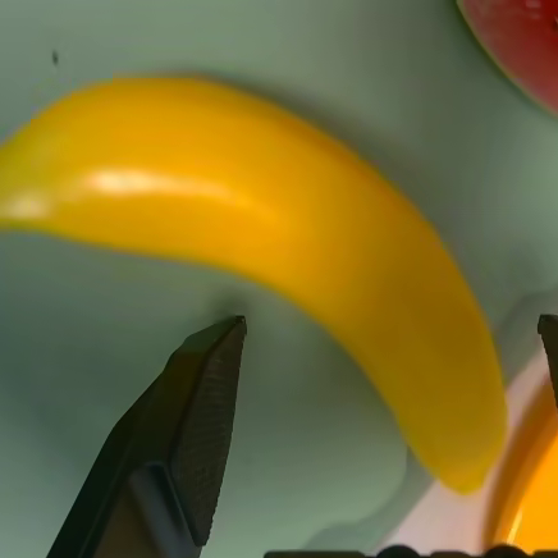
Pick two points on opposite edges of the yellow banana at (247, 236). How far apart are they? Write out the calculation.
Real size: about 13.0 cm
Edges: (27, 125), (497, 364)
Size in pixels = sqrt((497 - 27)^2 + (364 - 125)^2) = 527 px
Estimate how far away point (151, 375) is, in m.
0.131
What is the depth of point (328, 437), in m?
0.153
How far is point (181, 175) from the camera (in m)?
0.106
